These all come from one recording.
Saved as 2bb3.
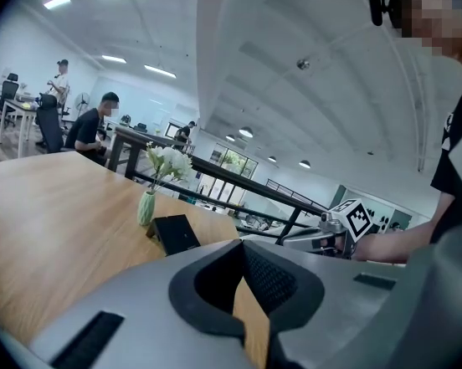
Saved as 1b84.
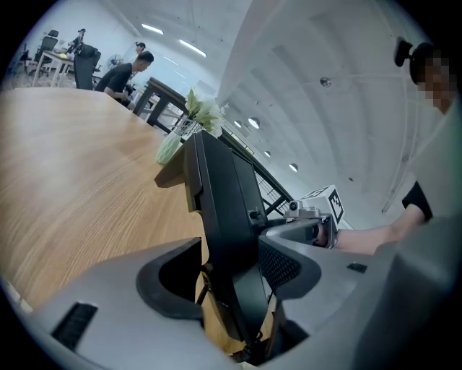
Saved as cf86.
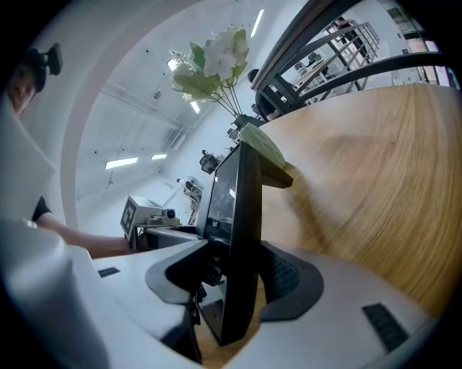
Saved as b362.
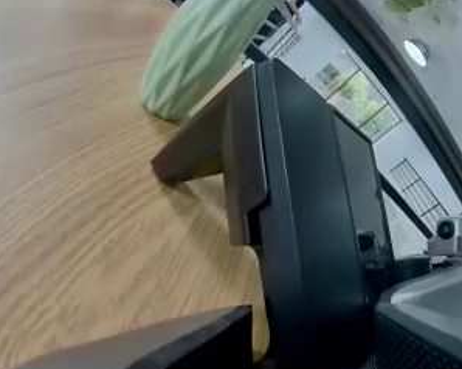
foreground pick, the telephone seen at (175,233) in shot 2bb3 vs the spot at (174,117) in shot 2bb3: telephone seen at (175,233) in shot 2bb3
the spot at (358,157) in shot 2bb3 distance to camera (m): 3.7
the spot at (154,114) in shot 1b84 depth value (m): 0.6
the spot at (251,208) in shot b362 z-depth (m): 0.1
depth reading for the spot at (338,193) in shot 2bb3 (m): 4.8
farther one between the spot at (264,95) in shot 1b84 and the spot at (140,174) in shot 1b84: spot at (264,95) in shot 1b84
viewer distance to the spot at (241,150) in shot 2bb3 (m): 6.3
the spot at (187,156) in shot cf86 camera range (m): 5.1
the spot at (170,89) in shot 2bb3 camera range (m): 4.0
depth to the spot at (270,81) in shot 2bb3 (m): 2.8
